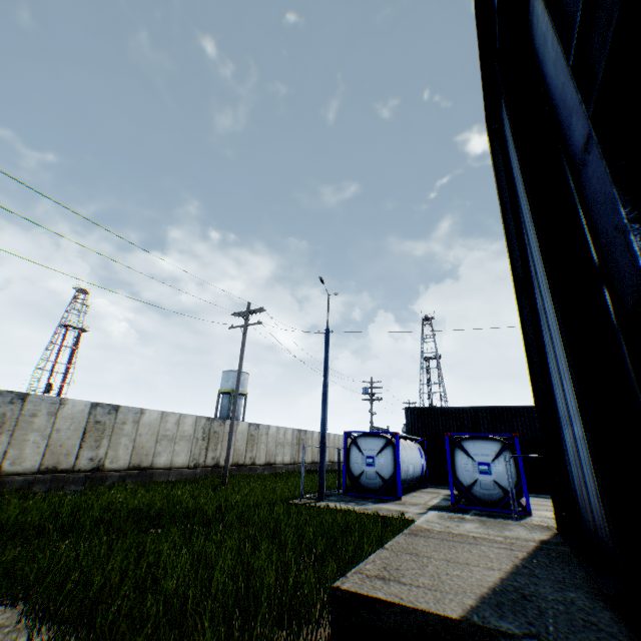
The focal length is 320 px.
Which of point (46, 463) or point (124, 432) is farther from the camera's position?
point (124, 432)

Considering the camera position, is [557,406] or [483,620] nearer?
[483,620]

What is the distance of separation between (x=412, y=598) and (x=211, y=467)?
18996 millimetres

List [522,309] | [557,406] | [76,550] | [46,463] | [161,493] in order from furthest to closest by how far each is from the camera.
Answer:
1. [46,463]
2. [161,493]
3. [522,309]
4. [557,406]
5. [76,550]

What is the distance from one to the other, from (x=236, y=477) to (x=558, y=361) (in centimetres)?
1831

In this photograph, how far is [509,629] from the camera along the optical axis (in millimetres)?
3215

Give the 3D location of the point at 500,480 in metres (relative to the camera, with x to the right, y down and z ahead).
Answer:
(7.53, 6.69, 13.43)

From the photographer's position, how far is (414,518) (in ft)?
36.1

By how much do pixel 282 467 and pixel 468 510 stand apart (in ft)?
55.0

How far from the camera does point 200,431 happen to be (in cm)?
1967

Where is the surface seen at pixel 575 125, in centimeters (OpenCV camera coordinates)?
(416, -318, 523)

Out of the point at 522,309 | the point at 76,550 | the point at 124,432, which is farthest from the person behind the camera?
the point at 124,432

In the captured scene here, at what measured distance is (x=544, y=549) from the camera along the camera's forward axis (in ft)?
20.0

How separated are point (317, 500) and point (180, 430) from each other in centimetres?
940

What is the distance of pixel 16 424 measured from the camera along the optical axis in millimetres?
12180

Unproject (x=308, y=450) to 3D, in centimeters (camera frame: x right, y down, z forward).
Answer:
(-109, 1232, 3044)

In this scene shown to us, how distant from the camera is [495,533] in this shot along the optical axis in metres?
7.17

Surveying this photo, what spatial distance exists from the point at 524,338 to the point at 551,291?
3764mm

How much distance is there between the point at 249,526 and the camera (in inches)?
337

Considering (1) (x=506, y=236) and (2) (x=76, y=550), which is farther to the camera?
(1) (x=506, y=236)

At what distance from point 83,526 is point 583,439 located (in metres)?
11.1

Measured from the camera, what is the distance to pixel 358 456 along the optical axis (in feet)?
54.1

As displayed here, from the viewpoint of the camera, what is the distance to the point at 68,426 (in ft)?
44.8
